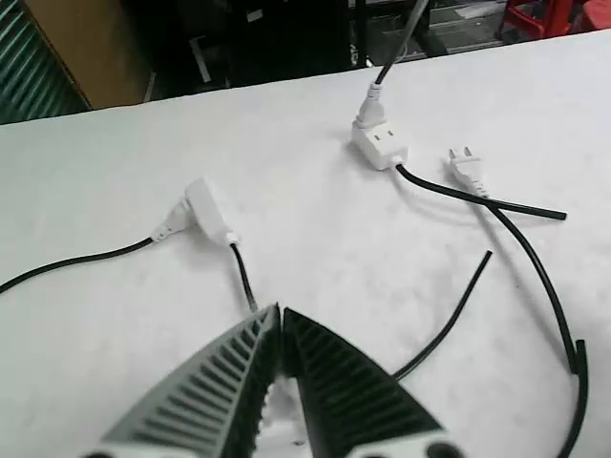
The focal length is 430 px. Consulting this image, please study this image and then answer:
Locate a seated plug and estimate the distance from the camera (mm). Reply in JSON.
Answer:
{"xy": [371, 103], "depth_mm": 343}

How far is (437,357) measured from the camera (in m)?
0.25

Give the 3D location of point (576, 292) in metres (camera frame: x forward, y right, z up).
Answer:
(0.261, 0.168, -0.040)

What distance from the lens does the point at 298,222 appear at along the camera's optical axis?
1.043 ft

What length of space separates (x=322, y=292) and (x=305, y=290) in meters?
0.01

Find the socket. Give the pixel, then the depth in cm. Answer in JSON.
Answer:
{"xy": [383, 147], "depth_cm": 33.2}

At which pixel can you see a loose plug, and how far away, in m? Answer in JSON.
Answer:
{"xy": [466, 164], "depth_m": 0.323}

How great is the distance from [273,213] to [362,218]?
66 mm

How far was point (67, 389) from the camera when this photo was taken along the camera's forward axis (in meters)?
0.26

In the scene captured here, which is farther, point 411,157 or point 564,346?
point 411,157

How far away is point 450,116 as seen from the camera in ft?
1.22

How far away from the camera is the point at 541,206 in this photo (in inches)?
11.92

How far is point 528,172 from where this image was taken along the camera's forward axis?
32.1cm

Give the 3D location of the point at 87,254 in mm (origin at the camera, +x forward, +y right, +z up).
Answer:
(328, -158, -22)

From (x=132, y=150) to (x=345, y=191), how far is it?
0.20m

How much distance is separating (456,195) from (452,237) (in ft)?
0.11

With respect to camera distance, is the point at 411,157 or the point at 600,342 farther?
the point at 411,157

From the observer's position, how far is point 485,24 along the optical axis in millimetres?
1683

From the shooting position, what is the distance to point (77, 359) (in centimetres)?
27.1
